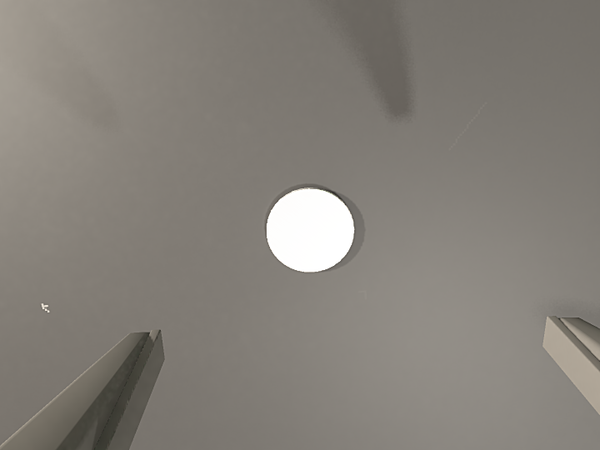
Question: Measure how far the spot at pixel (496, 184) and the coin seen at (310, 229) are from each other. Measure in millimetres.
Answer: 54 mm

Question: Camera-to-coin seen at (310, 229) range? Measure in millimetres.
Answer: 148 mm

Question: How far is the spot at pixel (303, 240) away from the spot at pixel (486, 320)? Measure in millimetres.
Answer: 63 mm

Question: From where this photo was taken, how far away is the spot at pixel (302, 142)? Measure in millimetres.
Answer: 142 mm

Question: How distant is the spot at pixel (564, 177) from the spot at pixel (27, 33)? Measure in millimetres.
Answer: 149 mm

